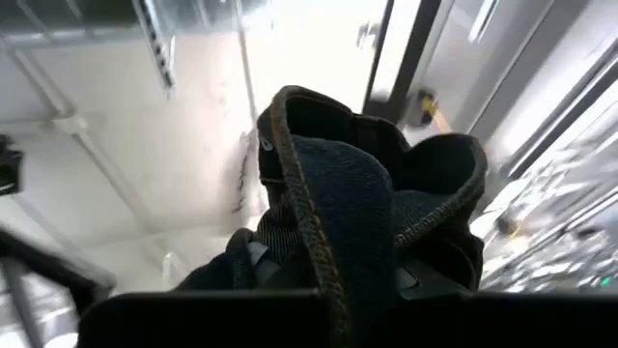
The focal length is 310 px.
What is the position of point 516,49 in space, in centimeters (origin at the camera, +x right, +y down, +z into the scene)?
(117.5, -72.9, 178.9)

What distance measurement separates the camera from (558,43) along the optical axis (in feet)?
5.666

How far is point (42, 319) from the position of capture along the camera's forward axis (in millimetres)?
469

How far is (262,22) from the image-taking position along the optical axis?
3.638 feet

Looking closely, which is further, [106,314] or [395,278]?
[395,278]

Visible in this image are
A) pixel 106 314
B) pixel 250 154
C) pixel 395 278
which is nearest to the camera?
pixel 106 314

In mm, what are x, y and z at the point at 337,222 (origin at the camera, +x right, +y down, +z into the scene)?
(6, 12, 77)

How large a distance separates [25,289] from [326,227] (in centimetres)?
57.5

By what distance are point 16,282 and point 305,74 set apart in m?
1.514

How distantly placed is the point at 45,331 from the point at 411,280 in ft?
2.079

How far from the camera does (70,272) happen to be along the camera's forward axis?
0.534 m

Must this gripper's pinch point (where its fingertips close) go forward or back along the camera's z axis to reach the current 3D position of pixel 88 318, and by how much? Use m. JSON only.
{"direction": "back", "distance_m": 0.075}

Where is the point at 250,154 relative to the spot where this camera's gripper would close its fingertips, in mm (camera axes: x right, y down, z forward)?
(-448, -166, 2054)

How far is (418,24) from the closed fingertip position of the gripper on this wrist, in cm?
92.0

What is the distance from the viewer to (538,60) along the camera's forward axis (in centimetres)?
182.0

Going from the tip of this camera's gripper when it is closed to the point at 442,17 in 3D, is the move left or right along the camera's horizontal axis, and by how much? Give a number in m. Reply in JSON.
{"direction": "right", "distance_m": 0.345}

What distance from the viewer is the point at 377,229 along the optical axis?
0.078m

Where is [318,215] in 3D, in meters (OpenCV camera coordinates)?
(0.001, 0.010, 0.078)

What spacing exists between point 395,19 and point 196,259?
2887 millimetres

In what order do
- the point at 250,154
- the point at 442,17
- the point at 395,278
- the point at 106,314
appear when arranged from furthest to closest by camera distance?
the point at 250,154 → the point at 442,17 → the point at 395,278 → the point at 106,314

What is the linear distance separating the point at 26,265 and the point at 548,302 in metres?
0.623

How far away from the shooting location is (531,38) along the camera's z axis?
1.710 m

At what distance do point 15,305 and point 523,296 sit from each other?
604mm

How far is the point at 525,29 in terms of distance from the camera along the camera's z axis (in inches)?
66.08

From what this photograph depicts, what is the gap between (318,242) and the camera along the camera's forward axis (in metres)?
0.073

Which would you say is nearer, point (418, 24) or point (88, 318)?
point (88, 318)

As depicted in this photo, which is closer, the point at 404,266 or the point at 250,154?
the point at 404,266
